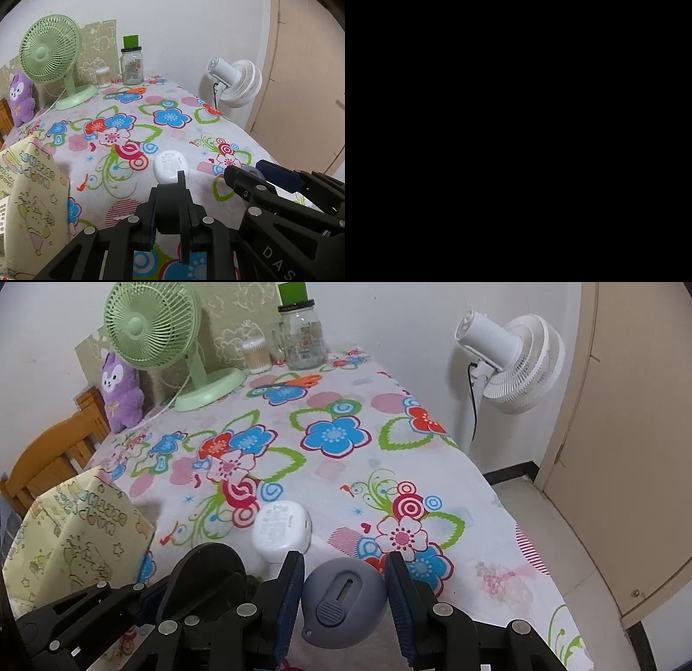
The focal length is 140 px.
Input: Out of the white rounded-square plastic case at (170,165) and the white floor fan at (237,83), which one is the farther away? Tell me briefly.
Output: The white floor fan, by depth.
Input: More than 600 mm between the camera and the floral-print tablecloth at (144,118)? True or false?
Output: false
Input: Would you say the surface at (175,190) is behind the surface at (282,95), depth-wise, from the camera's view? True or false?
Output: false
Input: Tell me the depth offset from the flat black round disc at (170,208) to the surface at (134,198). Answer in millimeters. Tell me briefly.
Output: 81 mm farther.
